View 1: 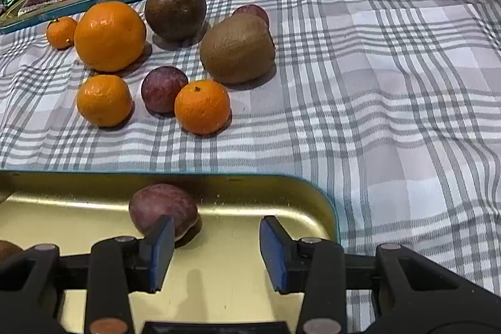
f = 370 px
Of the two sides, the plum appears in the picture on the left.
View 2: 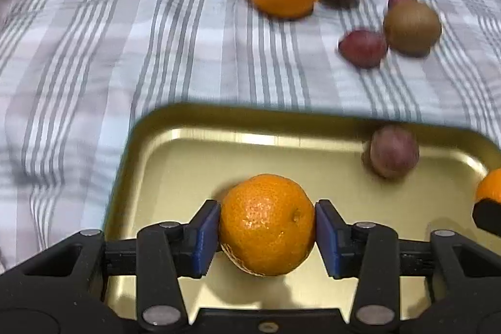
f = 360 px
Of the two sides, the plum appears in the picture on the right.
